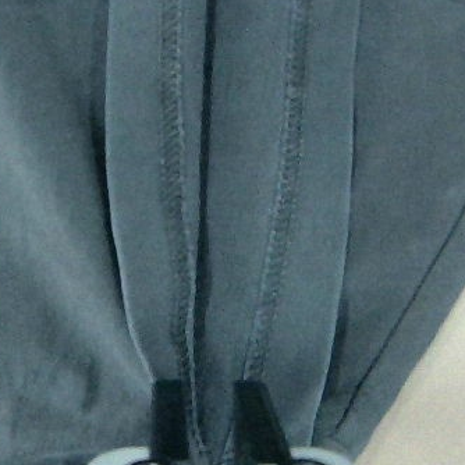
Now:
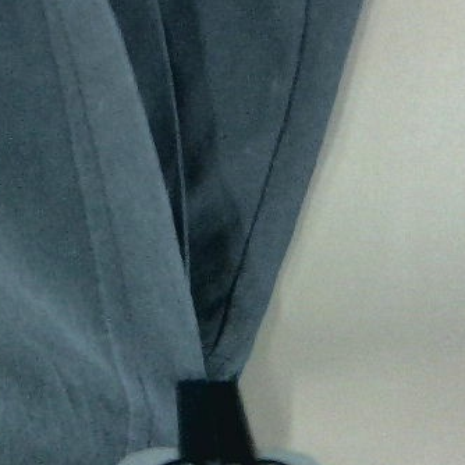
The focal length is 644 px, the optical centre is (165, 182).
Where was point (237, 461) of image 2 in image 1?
on the gripper
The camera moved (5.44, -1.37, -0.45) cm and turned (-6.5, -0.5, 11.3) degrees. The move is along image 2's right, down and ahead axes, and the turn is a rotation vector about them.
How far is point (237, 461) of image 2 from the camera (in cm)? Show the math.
Same point in image 1: it moves with the camera, so can't triangulate
Depth ~ 12.0 cm
